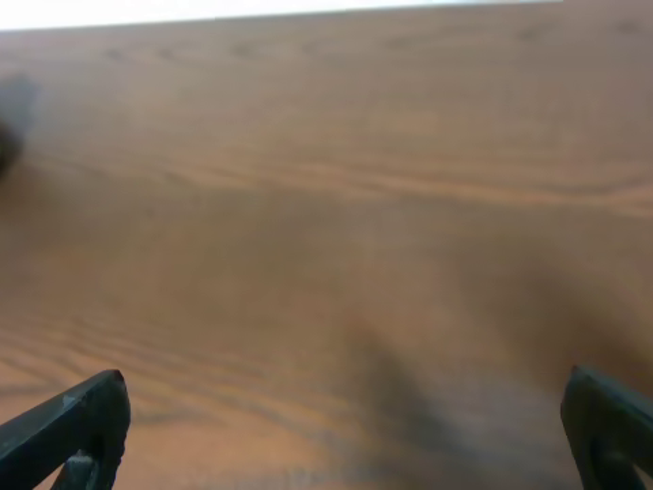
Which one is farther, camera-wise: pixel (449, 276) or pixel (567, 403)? pixel (449, 276)
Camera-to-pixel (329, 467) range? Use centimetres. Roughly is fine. 21
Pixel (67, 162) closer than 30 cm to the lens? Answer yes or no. no
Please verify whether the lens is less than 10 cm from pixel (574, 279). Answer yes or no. no
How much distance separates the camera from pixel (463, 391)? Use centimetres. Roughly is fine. 22
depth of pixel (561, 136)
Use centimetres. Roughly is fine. 33
